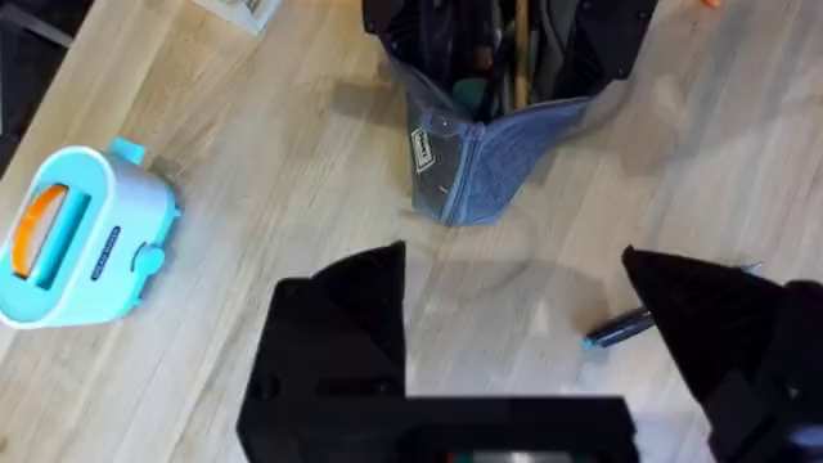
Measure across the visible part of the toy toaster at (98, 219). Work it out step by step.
True size: about 14.4 cm
Endpoints: (48, 326), (134, 145)
Size in the image = sqrt((134 - 48)^2 + (326 - 145)^2) = 200 px
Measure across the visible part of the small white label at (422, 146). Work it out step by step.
True size: about 3.1 cm
Endpoints: (419, 128), (426, 169)
Size in the image = sqrt((426 - 419)^2 + (169 - 128)^2) = 42 px
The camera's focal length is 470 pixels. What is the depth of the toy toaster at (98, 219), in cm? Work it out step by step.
Distance = focal length * true size / size in the image = 470 * 14.4 / 200 = 33.8 cm
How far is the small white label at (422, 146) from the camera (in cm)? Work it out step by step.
Distance = focal length * true size / size in the image = 470 * 3.1 / 42 = 34.7 cm
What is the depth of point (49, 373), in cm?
41.9
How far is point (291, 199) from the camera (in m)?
0.414
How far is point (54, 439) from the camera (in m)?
0.410
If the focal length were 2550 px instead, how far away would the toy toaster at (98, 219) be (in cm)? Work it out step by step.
Distance = focal length * true size / size in the image = 2550 * 14.4 / 200 = 183.6 cm
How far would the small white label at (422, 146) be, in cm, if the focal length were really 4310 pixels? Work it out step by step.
Distance = focal length * true size / size in the image = 4310 * 3.1 / 42 = 318.1 cm
